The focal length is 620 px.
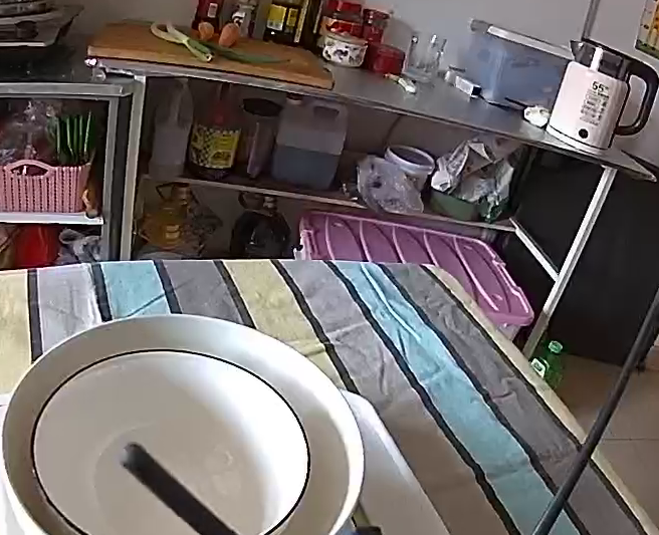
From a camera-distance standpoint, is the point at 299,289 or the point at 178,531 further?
the point at 299,289

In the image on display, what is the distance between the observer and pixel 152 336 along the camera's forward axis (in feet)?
0.963

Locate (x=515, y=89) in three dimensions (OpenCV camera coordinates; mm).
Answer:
(442, -437, 1396)

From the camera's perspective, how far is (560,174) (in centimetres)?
156.8

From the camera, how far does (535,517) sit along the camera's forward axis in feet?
1.153

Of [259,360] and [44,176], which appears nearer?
[259,360]

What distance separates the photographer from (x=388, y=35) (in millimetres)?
1491

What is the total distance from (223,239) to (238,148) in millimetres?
262

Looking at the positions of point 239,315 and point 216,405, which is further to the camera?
point 239,315

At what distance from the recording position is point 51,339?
1.254 ft

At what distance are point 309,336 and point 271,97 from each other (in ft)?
3.636

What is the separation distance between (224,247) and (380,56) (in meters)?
0.629

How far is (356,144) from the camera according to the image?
62.75 inches

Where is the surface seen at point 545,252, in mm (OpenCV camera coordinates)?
(561, -54, 1545)

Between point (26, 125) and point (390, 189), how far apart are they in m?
0.854

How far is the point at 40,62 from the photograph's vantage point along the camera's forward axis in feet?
3.308

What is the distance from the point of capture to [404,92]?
49.29 inches
